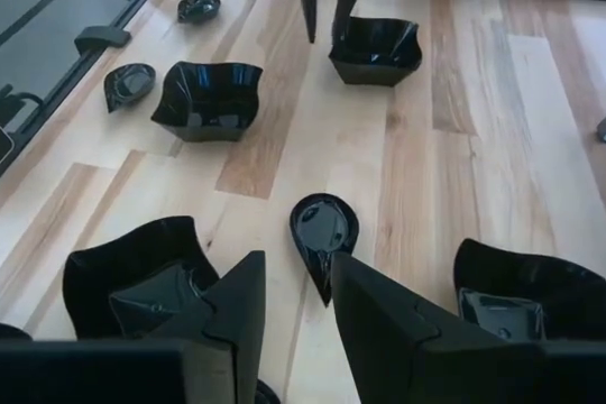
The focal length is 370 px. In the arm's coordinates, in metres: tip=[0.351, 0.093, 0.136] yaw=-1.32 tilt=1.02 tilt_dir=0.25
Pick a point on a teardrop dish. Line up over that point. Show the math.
Teardrop dish: pixel (326, 229)
Spot straight below the gripper: (279, 378)
Gap right in the picture ≈ 0.037 m
Gap up in the picture ≈ 0.099 m
Picture right, in the arm's axes = (cos(yaw), sin(yaw)) = (cos(-1.32), sin(-1.32)) = (0.248, -0.969)
Picture up, in the arm's axes = (-sin(yaw), cos(yaw)) = (0.969, 0.248)
Move = gap right × picture right + gap up × picture up = 0.037 × (0.248, -0.969) + 0.099 × (0.969, 0.248) = (0.105, -0.011) m
New position = tip + move = (0.351, 0.093) + (0.105, -0.011) = (0.456, 0.082) m
Length of the move = √(0.105² + (-0.011)²) = 0.106 m
Lined up before moving (within 0.02 m)? 0.106 ≥ 0.02, so no
